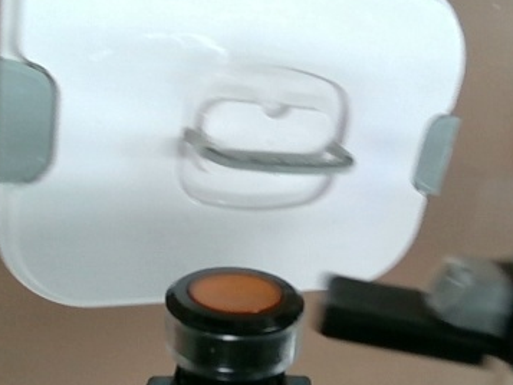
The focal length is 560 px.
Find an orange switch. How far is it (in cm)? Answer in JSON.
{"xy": [229, 298], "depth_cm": 14.1}
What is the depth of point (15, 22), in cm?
27.8
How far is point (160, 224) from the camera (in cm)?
35.4
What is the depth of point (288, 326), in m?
0.13
